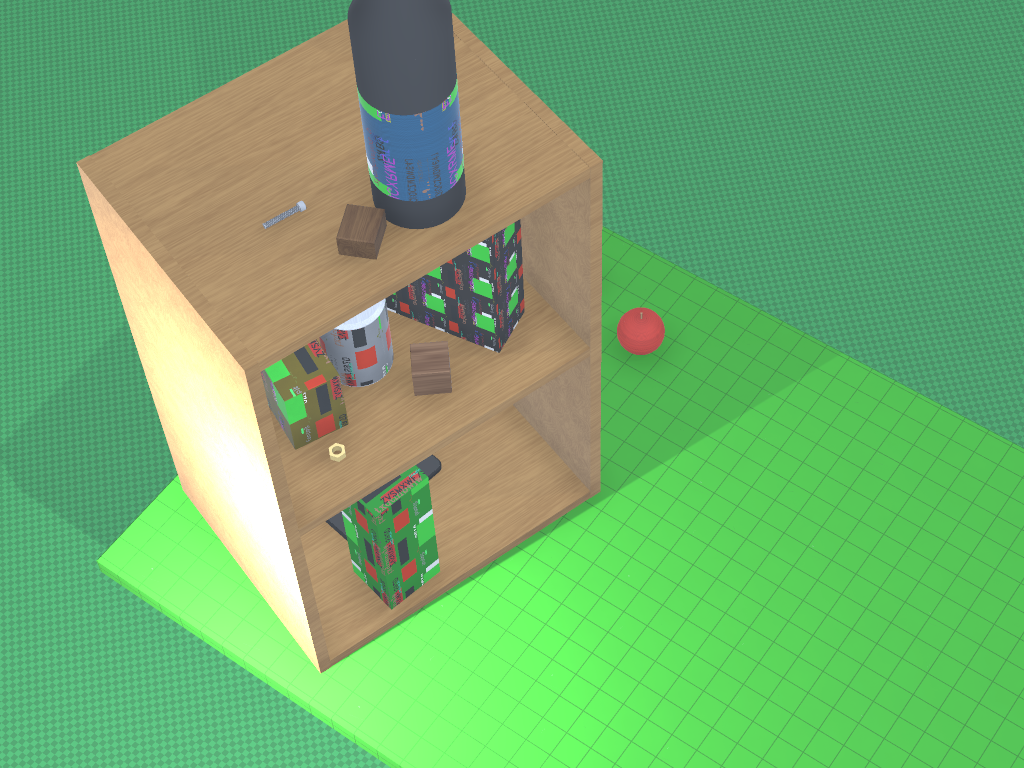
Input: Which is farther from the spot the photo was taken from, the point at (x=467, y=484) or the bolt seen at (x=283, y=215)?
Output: point at (x=467, y=484)
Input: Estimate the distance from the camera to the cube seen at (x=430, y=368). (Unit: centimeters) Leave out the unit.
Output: 204
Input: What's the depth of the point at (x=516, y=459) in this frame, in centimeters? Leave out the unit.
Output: 237
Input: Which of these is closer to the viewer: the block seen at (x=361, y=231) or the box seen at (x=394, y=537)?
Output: block
